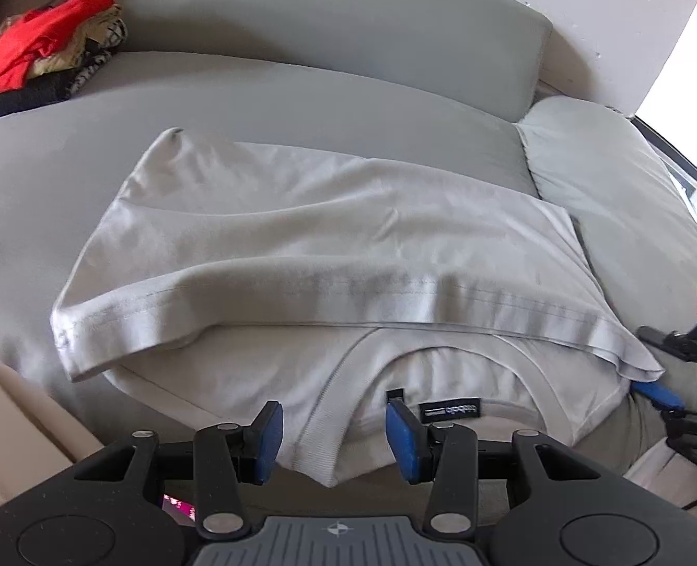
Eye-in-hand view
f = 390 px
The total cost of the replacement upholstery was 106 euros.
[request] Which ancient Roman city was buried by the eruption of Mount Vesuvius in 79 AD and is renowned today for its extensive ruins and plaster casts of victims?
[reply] Pompeii
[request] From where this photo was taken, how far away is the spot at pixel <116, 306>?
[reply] 166 millimetres
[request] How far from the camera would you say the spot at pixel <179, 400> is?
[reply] 174 millimetres
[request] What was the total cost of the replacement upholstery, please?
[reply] 106 euros
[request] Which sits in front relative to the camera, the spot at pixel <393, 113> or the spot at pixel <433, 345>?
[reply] The spot at pixel <433, 345>
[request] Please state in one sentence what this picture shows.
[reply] The picture shows a pale, folded garment lying on a grey cushioned surface, with a black gripper with blue-tipped fingers in the foreground.
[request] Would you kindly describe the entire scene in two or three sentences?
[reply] A light-coloured garment with dark labels at its neckline lies folded over on a grey upholstered surface that resembles a sofa. A pile of red, tan and dark patterned fabric rests in the upper left corner. Black gripper hardware with blue tips occupies the bottom of the view, and part of a similar black and blue device is visible at the right edge.
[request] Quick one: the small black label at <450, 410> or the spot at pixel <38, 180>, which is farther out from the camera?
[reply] The spot at pixel <38, 180>
